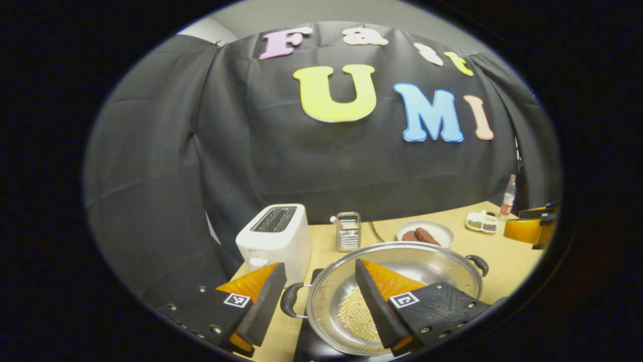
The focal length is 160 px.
Would the surface at (329, 98) be more than 96 cm from the camera in this shot?
Answer:
No.
How far into the scene is the surface at (259, 158), counting from the camera?
Answer:
I'd estimate 63.4 cm.
Give me the depth of the surface at (233, 209).
Answer:
About 68.2 cm from the camera.
